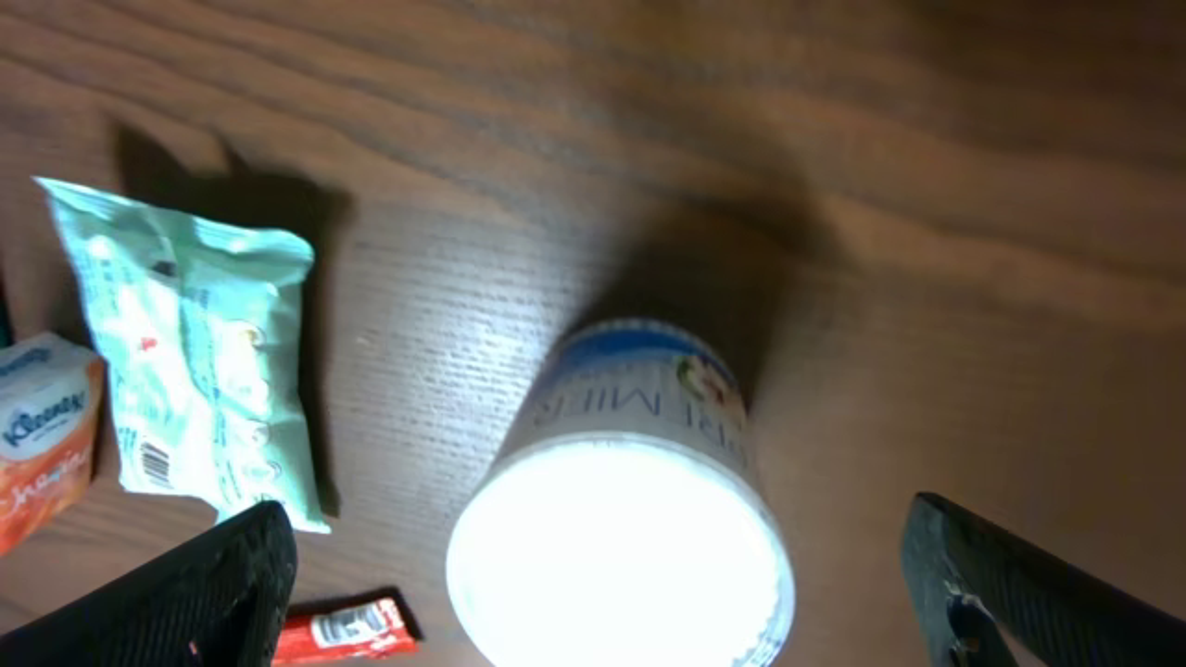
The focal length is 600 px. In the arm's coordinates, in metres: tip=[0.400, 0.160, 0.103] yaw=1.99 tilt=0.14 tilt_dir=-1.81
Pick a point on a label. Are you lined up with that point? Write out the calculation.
Label: pixel (632, 380)
Spot straight below the gripper: (607, 430)
Gap right in the picture ≈ 0.005 m
Gap up in the picture ≈ 0.001 m
Picture right, in the arm's axes = (cos(yaw), sin(yaw)) = (cos(1.99), sin(1.99)) = (-0.407, 0.913)
Picture up, in the arm's axes = (-sin(yaw), cos(yaw)) = (-0.913, -0.407)
Move = gap right · picture right + gap up · picture up = 0.005 · (-0.407, 0.913) + 0.001 · (-0.913, -0.407) = (-0.003, 0.004) m
Target = tip + move = (0.400, 0.160) + (-0.003, 0.004) = (0.397, 0.164) m
Distance to move = √((-0.003)² + 0.004²) = 0.005 m
Lined up (within 0.02 m)? 0.005 < 0.02, so yes
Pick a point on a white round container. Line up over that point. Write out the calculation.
White round container: pixel (619, 564)
Spot straight below the gripper: (607, 430)
Gap right in the picture ≈ 0.004 m
Gap up in the picture ≈ -0.030 m
Picture right, in the arm's axes = (cos(yaw), sin(yaw)) = (cos(1.99), sin(1.99)) = (-0.407, 0.913)
Picture up, in the arm's axes = (-sin(yaw), cos(yaw)) = (-0.913, -0.407)
Move = gap right · picture right + gap up · picture up = 0.004 · (-0.407, 0.913) + (-0.030) · (-0.913, -0.407) = (0.026, 0.016) m
Target = tip + move = (0.400, 0.160) + (0.026, 0.016) = (0.426, 0.176) m
Distance to move = √(0.026² + 0.016²) = 0.031 m
Already lined up (within 0.02 m)? 0.031 ≥ 0.02, so no
